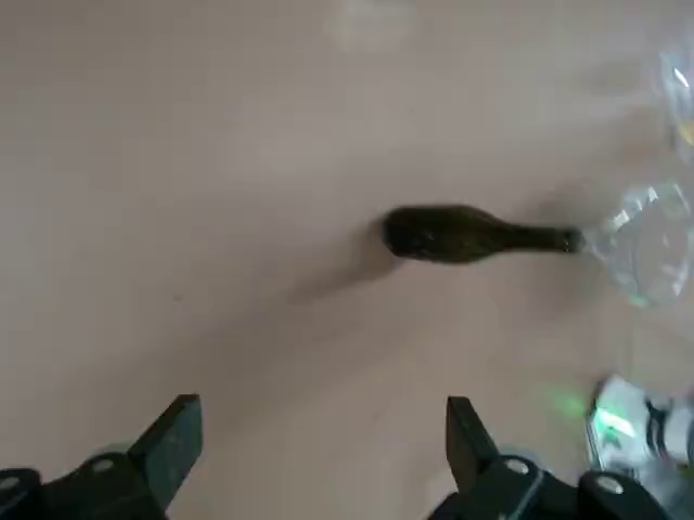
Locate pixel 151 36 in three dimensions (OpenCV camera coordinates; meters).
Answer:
(-0.225, -0.262, 0.474)

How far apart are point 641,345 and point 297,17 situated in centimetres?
104.4

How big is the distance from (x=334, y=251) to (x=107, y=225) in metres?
0.290

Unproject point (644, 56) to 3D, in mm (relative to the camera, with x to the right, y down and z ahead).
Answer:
(662, -469, 934)

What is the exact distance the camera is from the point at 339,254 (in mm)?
618

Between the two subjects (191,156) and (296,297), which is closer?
(191,156)

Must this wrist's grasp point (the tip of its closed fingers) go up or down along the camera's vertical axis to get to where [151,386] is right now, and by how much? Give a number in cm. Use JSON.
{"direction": "down", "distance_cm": 9.7}

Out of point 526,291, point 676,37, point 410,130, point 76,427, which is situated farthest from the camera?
point 676,37

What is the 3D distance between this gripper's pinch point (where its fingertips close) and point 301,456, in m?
0.515

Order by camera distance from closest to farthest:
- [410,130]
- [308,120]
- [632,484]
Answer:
[632,484] < [308,120] < [410,130]

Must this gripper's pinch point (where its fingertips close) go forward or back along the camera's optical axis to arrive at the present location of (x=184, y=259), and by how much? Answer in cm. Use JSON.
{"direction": "forward", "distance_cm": 36.3}

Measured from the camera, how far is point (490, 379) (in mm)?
784

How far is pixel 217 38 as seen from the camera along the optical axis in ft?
1.668

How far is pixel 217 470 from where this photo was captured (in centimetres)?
56.1

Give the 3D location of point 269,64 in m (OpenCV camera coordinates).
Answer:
(-0.103, -0.262, 0.543)

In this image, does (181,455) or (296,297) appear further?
(296,297)

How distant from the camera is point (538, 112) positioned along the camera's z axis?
78.7 centimetres

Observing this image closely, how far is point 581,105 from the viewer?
33.30 inches

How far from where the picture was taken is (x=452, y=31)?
0.671m

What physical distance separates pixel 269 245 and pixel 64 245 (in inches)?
9.16

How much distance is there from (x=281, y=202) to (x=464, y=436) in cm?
49.1

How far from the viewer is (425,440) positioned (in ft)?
2.386

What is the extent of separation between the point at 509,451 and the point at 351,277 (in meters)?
0.478

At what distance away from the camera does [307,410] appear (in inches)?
24.31

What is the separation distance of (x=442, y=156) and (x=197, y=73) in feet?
1.270

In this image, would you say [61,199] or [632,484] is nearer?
[632,484]

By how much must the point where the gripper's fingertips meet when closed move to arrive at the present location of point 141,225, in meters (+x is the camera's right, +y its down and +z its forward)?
(-0.236, -0.098, 0.336)
